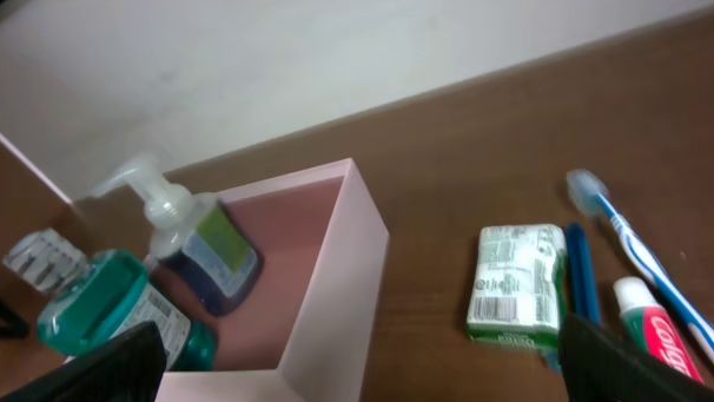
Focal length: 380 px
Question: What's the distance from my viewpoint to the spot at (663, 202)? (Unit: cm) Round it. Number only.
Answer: 29

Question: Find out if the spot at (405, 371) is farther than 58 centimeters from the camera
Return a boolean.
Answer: False

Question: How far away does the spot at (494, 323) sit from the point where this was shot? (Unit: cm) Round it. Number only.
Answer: 23

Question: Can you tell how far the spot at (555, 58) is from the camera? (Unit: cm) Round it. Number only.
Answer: 52

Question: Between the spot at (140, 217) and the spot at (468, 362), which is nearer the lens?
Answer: spot at (468, 362)

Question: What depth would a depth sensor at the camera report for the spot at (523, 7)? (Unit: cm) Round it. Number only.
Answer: 50

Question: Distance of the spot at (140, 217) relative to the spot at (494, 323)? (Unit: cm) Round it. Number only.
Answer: 65

